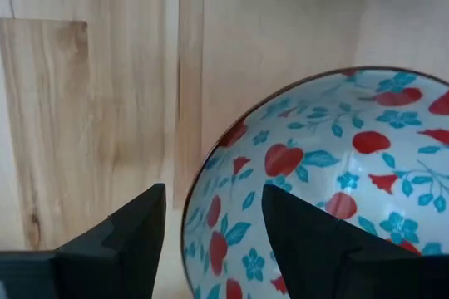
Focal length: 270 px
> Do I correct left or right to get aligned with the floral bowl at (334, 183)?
Right.
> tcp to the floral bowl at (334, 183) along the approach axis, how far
4.0 cm.
